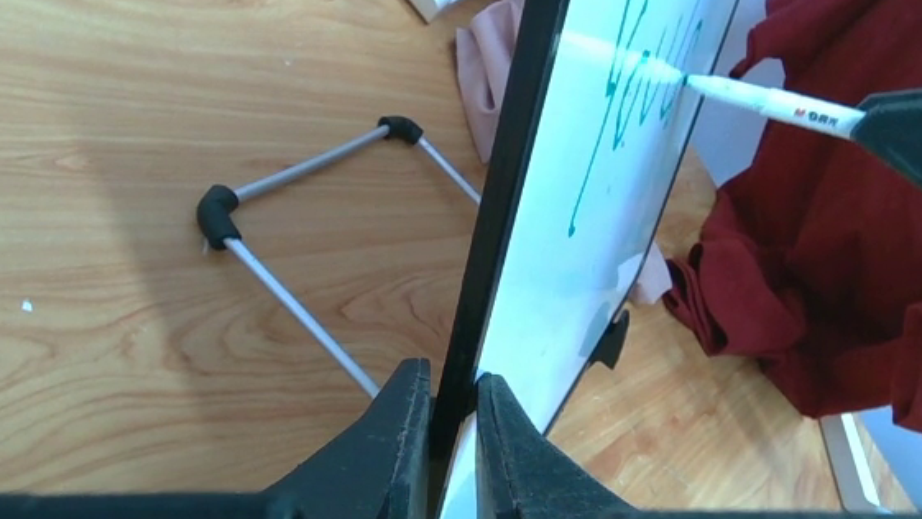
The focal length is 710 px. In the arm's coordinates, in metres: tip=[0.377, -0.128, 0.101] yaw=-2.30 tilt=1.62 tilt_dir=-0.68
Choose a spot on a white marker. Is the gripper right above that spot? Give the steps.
White marker: pixel (824, 115)
Spot straight below the gripper: (452, 383)
Gap right in the picture ≈ 0.110 m
Gap up in the picture ≈ 0.134 m
Picture right, in the arm's axes = (cos(yaw), sin(yaw)) = (cos(-2.30), sin(-2.30)) = (-0.666, -0.746)
Picture up, in the arm's axes = (-sin(yaw), cos(yaw)) = (0.746, -0.666)
Move = gap right × picture right + gap up × picture up = 0.110 × (-0.666, -0.746) + 0.134 × (0.746, -0.666) = (0.027, -0.171) m
New position = tip + move = (0.377, -0.128) + (0.027, -0.171) = (0.404, -0.299) m
Distance to move = √(0.027² + (-0.171)²) = 0.173 m
Lined up (within 0.02 m)? 0.173 ≥ 0.02, so no
